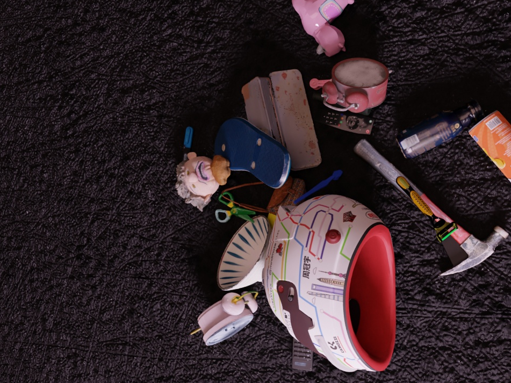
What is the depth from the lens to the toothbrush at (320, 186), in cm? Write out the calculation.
Opposite edges: (296, 204), (342, 171)
Actual span across the line of sight ≈ 11.1 cm
Span in pixels = sqrt((342 - 296)^2 + (204 - 171)^2) = 57 px
Focal length ≈ 490 px
Depth = focal length * actual span / span in pixels = 490 * 11.1 / 57 = 95.4 cm
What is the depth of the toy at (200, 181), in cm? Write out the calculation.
Opposite edges: (223, 156), (185, 202)
Actual span across the line of sight ≈ 13.1 cm
Span in pixels = sqrt((223 - 185)^2 + (202 - 156)^2) = 60 px
Depth = focal length * actual span / span in pixels = 490 * 13.1 / 60 = 107.0 cm
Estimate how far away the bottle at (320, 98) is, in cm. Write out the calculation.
Opposite edges: (312, 97), (369, 114)
Actual span across the line of sight ≈ 12.4 cm
Span in pixels = sqrt((369 - 312)^2 + (114 - 97)^2) = 59 px
Depth = focal length * actual span / span in pixels = 490 * 12.4 / 59 = 103.0 cm
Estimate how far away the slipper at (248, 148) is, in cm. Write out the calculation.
Opposite edges: (218, 131), (287, 178)
Actual span across the line of sight ≈ 17.3 cm
Span in pixels = sqrt((287 - 218)^2 + (178 - 131)^2) = 83 px
Depth = focal length * actual span / span in pixels = 490 * 17.3 / 83 = 102.1 cm
